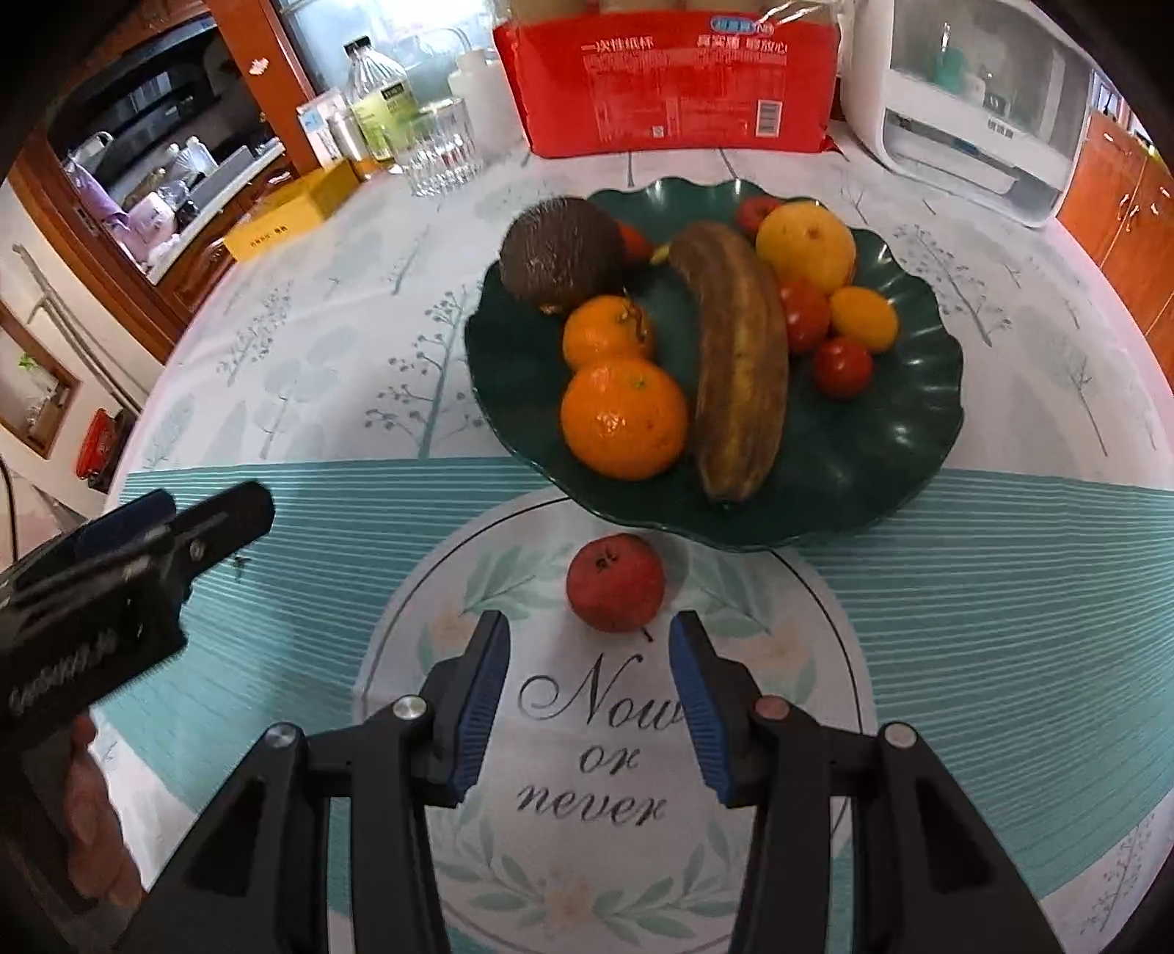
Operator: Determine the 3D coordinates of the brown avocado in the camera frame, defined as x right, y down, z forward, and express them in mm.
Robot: (-10, -109, 167)
